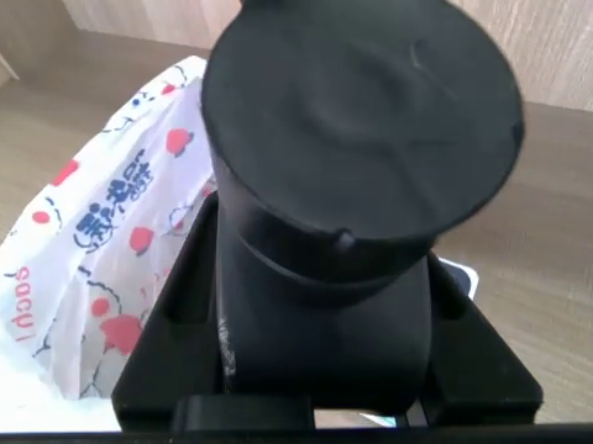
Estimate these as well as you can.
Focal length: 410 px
Depth estimate for the shopping bag at pixel <100, 247>, please. Use mm. No need to be exact. Spell it out. Answer: three hundred forty-four millimetres
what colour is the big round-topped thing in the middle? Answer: it's black.
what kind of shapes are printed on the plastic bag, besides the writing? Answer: red and pink fruit shapes
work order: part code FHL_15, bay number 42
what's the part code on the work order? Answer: FHL_15
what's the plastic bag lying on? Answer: a wood-grain surface
What's the depth of point <566, 350> in this frame (mm)? No need to be exact. Spell it out. Answer: three hundred twenty-four millimetres
what is distance between point <566, 350> and the shopping bag at pixel <100, 247>
Use mm. No need to be exact. Spell it out. Answer: three hundred eighty-six millimetres
